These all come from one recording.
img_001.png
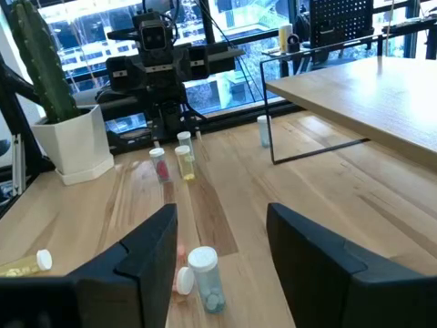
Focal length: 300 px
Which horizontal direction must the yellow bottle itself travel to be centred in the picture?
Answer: right
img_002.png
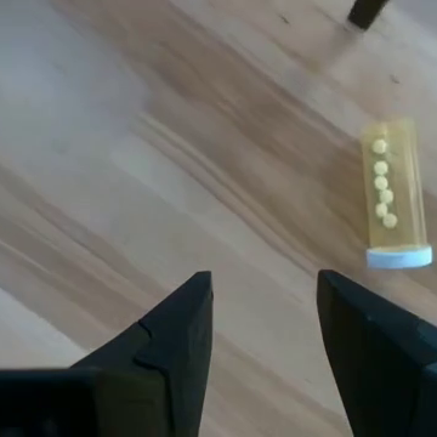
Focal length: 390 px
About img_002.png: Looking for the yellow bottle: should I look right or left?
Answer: right
